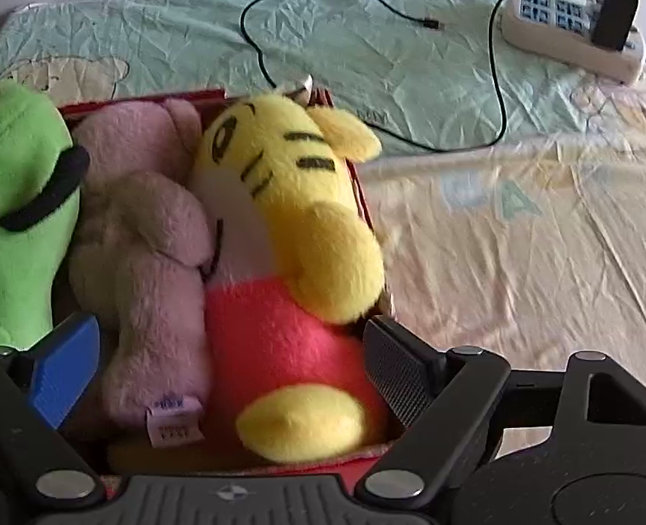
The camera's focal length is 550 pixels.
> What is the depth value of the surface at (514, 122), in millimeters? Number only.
467
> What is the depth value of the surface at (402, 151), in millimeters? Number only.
437
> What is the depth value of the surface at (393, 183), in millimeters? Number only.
404
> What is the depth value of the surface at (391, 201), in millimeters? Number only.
400
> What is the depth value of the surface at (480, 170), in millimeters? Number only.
419
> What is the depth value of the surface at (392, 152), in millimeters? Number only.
436
